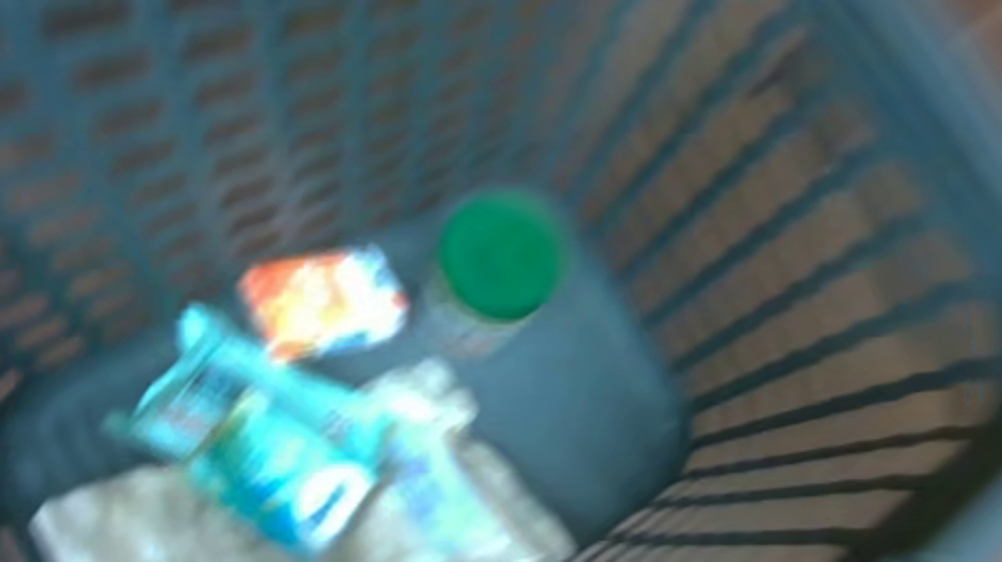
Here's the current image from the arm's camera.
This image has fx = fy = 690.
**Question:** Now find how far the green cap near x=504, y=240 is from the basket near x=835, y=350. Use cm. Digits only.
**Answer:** 18.4

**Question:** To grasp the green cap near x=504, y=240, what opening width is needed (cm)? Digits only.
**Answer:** 6.9

